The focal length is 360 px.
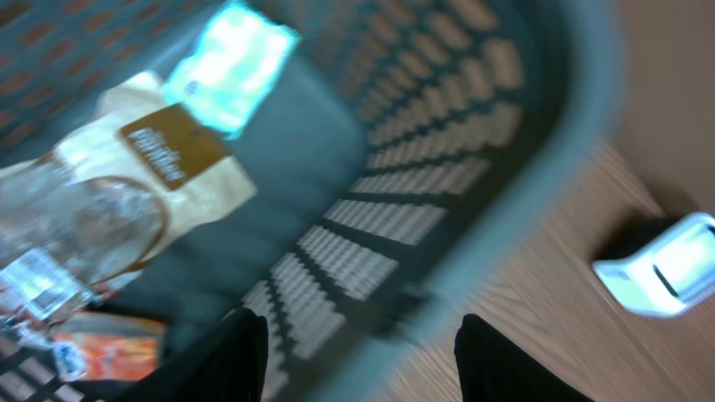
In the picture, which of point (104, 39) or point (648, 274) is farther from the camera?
point (648, 274)

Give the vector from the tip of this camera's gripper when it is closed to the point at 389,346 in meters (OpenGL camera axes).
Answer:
(0.012, -0.021, -0.041)

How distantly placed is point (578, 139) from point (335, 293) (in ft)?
0.450

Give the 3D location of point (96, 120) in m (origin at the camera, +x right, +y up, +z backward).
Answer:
(-0.226, 0.071, -0.309)

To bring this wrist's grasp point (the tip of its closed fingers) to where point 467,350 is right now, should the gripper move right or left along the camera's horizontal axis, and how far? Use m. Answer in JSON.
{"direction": "right", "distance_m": 0.027}

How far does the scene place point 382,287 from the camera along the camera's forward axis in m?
0.163

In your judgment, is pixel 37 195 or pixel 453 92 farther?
pixel 37 195

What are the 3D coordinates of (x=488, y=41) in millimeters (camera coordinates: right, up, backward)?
(72, 89, -199)

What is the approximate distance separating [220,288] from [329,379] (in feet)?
0.812

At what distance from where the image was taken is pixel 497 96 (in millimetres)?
205

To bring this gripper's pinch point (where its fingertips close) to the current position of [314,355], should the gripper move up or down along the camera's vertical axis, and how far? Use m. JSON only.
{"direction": "down", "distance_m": 0.035}

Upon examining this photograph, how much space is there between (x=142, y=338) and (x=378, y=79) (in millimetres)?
299

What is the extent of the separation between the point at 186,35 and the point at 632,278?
57.3 centimetres

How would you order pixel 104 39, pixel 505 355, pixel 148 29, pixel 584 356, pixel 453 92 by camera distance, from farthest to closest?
pixel 584 356
pixel 148 29
pixel 104 39
pixel 453 92
pixel 505 355

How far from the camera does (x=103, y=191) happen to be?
30.2 centimetres

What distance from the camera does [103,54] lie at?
0.986 feet

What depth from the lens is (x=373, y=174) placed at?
344 mm

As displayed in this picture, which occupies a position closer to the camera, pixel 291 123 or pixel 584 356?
pixel 291 123

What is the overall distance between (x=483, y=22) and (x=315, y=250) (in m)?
0.195

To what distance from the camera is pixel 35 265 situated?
0.949 feet

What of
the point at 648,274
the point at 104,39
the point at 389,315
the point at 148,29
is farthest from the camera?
the point at 648,274

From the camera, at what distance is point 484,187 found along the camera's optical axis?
16.6cm

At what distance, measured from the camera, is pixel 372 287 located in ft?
0.559

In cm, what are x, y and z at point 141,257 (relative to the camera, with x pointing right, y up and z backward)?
(-19.7, -5.0, -32.6)

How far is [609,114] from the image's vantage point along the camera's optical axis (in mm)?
155

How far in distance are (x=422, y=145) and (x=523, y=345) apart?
0.334 meters

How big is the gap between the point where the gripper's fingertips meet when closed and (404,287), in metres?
0.057
